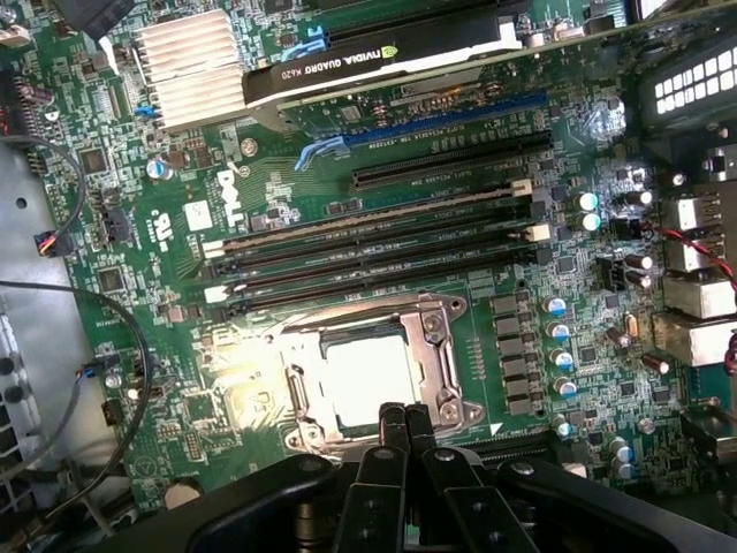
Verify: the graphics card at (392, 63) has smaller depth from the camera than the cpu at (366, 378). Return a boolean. True
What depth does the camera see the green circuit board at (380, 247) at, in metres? ~0.218 m
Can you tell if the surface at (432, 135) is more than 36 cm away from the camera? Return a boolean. False
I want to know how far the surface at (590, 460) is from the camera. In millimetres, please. ~230 mm
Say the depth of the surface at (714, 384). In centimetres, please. ~21.1 cm
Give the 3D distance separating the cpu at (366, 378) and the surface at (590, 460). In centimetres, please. ~12.3 cm
